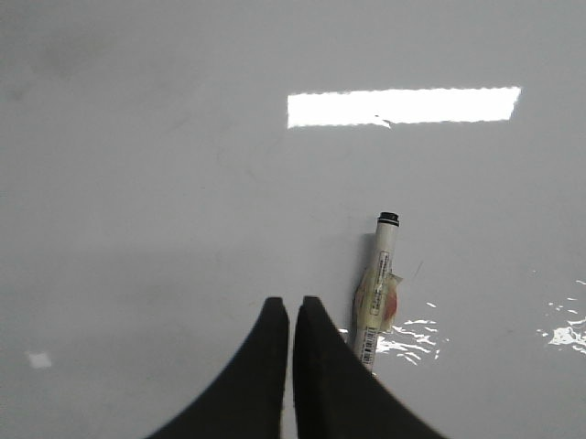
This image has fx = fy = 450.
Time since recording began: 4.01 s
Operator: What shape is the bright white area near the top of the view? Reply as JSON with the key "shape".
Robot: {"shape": "long, thin rectangle"}
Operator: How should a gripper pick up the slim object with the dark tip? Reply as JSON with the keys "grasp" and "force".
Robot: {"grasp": "close the jaws across its narrow width, near the middle", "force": "gentle"}
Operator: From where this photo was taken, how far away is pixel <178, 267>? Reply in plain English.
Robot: Along the camera's viewing axis, pixel <178, 267> is 33.0 cm out.
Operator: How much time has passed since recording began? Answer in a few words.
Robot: 4.01 s
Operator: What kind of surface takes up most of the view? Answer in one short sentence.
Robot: It is a plain, smooth grey surface.
